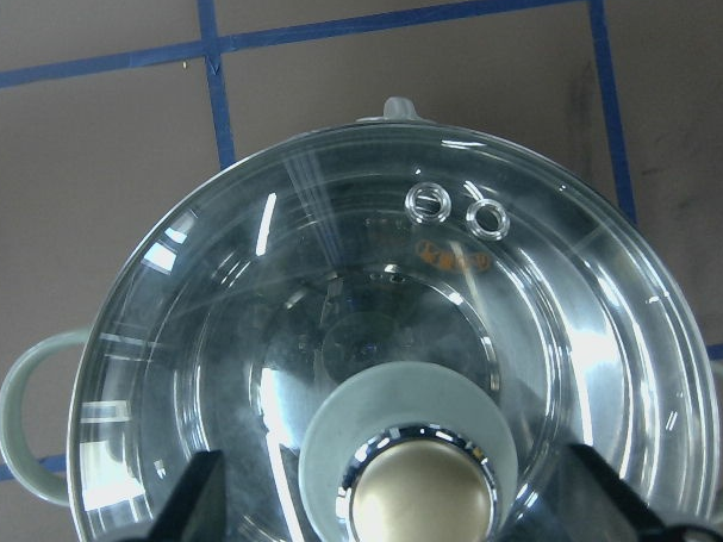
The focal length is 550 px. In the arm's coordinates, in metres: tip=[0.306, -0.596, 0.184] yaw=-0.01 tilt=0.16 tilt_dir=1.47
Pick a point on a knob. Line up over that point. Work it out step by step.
Knob: at (422, 499)
Going straight down, the gripper lands at: (388, 459)
Gap right in the picture ≈ 0.006 m
Gap up in the picture ≈ -0.004 m
Picture right, in the arm's axes = (cos(yaw), sin(yaw)) = (cos(-0.01), sin(-0.01)) = (1.000, -0.010)
Picture up, in the arm's axes = (-sin(yaw), cos(yaw)) = (0.010, 1.000)
Move = gap right × picture right + gap up × picture up = 0.006 × (1.000, -0.010) + (-0.004) × (0.010, 1.000) = (0.006, -0.004) m
Target = tip + move = (0.306, -0.596) + (0.006, -0.004) = (0.312, -0.600) m
Length of the move = √(0.006² + (-0.004)²) = 0.007 m
Lined up already (within 0.02 m)? 0.007 < 0.02, so yes
